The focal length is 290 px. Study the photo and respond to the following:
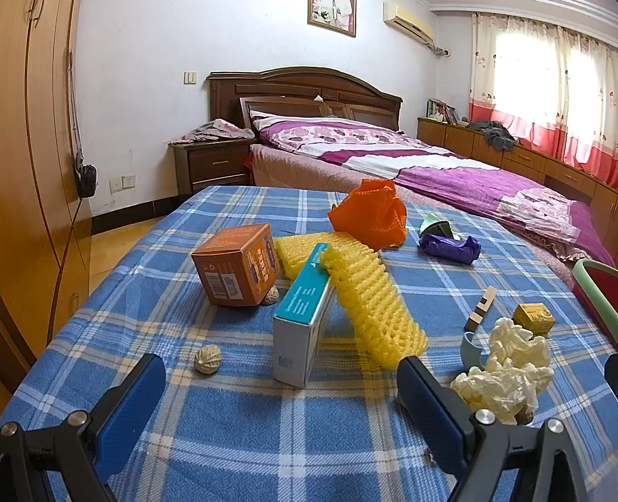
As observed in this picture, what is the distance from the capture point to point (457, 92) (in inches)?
116.40

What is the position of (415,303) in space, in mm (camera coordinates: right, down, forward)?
(92, 43, 232)

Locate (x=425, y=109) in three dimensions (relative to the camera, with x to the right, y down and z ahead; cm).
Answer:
(155.8, -187.3, 324.0)

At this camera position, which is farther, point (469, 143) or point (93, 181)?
point (469, 143)

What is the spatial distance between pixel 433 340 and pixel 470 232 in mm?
290

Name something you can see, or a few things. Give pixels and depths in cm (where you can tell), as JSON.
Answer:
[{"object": "orange mesh net", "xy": [373, 217]}, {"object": "ridged nut shell", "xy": [208, 360], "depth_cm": 15.0}, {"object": "upright white-and-teal carton", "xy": [300, 336], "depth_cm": 13.2}, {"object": "orange cardboard box", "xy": [240, 263], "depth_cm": 18.4}, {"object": "purple wrapper", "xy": [450, 247], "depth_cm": 30.3}, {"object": "yellow foam net sleeve", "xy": [373, 308]}]

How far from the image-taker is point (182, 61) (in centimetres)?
147.7

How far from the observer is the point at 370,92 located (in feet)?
8.181

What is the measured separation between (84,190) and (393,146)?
1.968 meters

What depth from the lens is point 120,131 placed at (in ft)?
4.669

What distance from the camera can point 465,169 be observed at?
1476 millimetres

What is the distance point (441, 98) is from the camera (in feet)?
10.416

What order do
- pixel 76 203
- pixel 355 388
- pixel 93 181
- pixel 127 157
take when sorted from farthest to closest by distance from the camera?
pixel 127 157 → pixel 93 181 → pixel 76 203 → pixel 355 388

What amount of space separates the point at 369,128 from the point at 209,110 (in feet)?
4.251

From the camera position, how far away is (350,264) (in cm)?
16.5

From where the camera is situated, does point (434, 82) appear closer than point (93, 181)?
No

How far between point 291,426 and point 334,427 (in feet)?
0.073

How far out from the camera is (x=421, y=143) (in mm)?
2443
